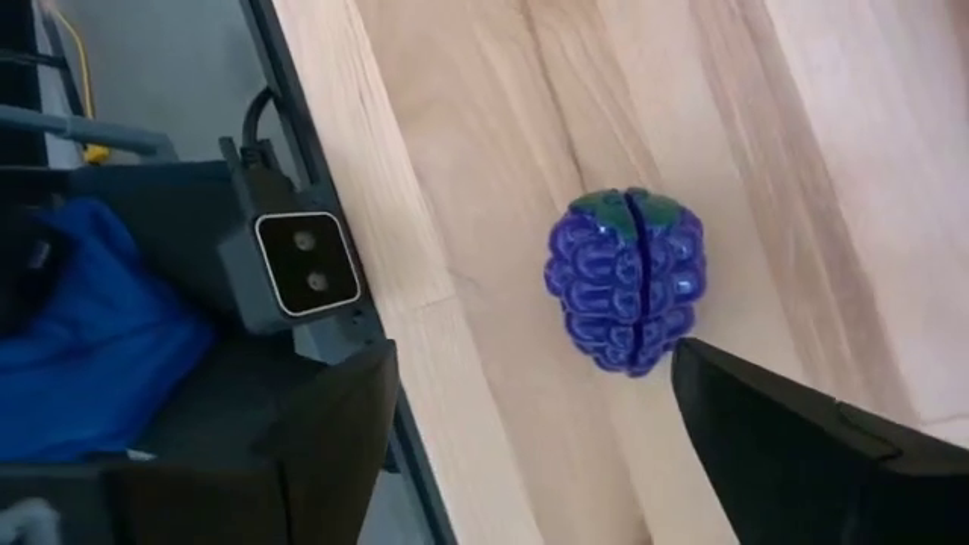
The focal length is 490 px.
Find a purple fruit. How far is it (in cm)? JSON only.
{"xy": [627, 262], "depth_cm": 13.5}
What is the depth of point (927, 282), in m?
0.144
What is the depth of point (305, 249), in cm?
20.8
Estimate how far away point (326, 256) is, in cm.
21.4
